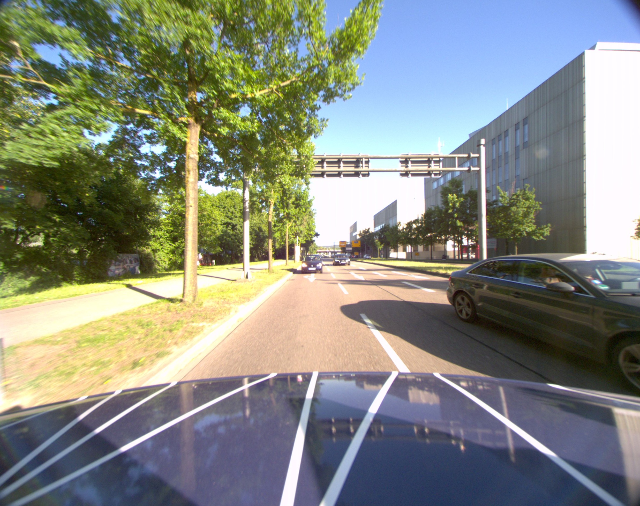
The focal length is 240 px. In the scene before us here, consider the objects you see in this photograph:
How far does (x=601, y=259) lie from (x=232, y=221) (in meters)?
45.8

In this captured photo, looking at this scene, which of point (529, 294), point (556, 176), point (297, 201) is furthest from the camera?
point (556, 176)

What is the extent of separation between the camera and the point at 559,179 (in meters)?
29.2

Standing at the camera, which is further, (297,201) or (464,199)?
(464,199)

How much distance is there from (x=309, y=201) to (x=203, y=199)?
11331mm

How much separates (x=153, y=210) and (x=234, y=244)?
62.8ft

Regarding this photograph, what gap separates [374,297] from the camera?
8.58 metres

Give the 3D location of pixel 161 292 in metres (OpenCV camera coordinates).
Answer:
(-6.42, 1.59, 9.39)

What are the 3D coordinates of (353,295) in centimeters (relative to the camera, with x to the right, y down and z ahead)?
(128, 162, 895)

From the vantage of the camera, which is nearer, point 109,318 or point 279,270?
point 109,318

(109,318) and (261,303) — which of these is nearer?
(109,318)

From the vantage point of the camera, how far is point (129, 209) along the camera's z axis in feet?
46.8

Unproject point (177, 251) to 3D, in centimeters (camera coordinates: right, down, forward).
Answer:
(-1400, -17, 2275)

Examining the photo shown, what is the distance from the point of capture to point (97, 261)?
1406 cm

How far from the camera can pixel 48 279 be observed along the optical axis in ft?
33.8

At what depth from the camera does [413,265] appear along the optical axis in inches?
867

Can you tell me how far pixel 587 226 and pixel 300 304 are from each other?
35.5 meters

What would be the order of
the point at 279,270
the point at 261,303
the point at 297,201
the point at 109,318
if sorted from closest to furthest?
the point at 109,318
the point at 261,303
the point at 279,270
the point at 297,201

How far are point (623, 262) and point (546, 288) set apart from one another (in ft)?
121

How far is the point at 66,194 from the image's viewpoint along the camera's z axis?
1038cm

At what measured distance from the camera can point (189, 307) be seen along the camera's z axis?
19.7 feet

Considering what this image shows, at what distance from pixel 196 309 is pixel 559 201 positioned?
40502mm

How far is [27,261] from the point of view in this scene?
10292 millimetres
